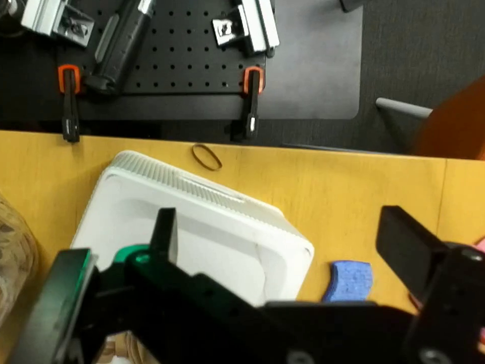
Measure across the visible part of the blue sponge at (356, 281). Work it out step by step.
Real size ≈ 6.7 cm
Edges: (330, 281), (372, 281)
Apparent size = 372 - 330 = 42 px
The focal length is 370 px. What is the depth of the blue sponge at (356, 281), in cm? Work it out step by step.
Depth = focal length · real size / apparent size = 370 · 6.7 / 42 = 59.0 cm
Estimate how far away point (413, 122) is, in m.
1.483
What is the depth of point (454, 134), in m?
0.978
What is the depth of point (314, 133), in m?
1.451
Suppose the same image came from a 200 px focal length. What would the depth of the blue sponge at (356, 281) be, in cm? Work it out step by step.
Depth = focal length · real size / apparent size = 200 · 6.7 / 42 = 31.9 cm
